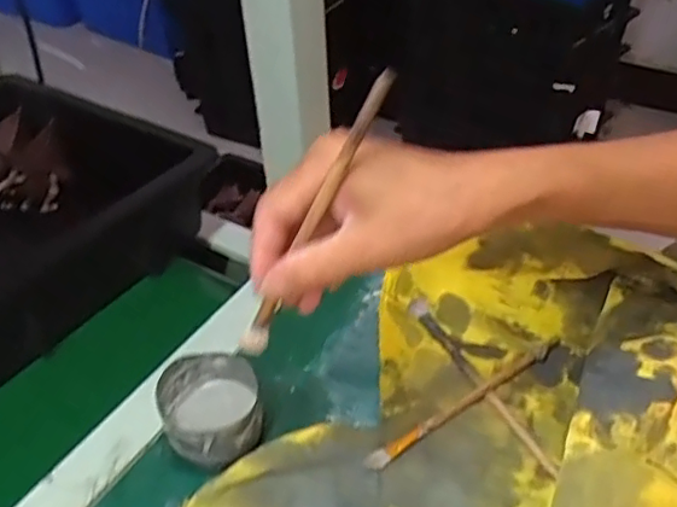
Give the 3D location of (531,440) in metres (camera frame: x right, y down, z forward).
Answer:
(0.130, 0.126, 0.458)

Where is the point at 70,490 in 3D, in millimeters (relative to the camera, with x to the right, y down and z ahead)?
(-177, 157, 446)

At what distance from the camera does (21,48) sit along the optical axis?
2.568 ft

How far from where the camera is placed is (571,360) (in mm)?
503

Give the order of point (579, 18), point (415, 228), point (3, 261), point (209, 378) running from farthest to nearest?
point (579, 18) → point (3, 261) → point (209, 378) → point (415, 228)

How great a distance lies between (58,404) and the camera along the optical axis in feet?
1.91

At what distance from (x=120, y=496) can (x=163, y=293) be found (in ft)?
0.74

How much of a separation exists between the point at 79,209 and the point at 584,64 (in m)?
1.33

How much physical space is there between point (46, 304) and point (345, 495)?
0.914 feet

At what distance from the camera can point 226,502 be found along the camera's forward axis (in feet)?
1.39

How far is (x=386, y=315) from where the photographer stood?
538 mm

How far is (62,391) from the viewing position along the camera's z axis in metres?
0.58

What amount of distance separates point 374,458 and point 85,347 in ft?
0.96

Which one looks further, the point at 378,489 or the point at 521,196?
the point at 378,489

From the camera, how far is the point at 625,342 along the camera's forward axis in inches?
17.50

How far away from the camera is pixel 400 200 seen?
30.3cm

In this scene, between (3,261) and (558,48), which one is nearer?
(3,261)

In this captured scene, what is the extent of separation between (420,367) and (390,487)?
10.1 cm

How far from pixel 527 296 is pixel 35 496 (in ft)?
1.29

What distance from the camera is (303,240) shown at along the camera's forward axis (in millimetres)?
328

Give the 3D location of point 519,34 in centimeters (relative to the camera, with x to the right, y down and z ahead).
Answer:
(42.3, -51.1, 161.3)

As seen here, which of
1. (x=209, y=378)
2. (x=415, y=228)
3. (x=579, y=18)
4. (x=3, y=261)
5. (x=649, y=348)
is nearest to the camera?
(x=415, y=228)

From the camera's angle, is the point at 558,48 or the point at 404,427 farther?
the point at 558,48
